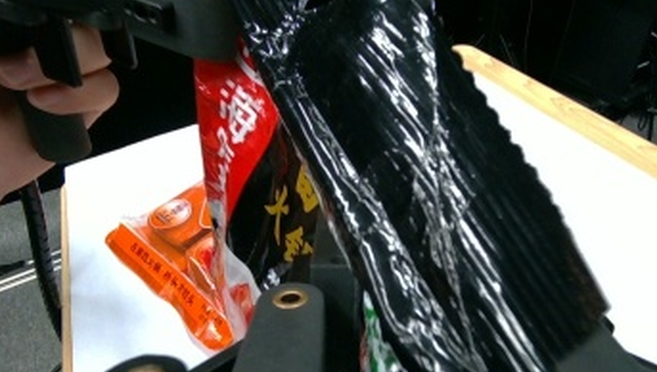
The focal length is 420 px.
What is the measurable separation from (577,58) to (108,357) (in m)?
1.67

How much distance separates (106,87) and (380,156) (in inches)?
6.93

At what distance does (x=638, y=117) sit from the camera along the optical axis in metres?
1.48

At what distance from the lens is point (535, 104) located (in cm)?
49.4

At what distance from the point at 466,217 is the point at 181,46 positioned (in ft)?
0.38

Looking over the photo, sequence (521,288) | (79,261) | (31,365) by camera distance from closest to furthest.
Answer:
(521,288) → (79,261) → (31,365)

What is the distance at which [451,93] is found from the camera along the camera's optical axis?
82 mm

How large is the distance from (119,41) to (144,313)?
22.5 centimetres

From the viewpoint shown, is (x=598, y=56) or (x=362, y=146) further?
(x=598, y=56)

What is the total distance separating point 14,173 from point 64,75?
94 mm

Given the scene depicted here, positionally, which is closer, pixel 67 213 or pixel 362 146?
pixel 362 146

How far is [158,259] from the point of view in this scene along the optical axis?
0.35m

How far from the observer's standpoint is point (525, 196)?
0.207ft

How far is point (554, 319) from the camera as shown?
0.06 meters

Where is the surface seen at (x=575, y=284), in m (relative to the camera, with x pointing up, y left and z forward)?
(-0.015, -0.037, 0.060)

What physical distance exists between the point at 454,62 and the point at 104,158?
0.50 m

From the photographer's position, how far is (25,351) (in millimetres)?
1082

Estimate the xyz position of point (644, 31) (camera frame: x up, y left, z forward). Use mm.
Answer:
(502, -1028, 1297)

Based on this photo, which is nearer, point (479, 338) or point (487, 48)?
point (479, 338)

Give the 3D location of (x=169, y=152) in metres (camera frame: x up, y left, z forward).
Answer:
(0.038, 0.180, 0.487)

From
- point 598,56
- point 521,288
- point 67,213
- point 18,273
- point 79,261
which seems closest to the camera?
point 521,288

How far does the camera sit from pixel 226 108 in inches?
6.04

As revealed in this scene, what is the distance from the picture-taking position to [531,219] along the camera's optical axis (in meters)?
0.06
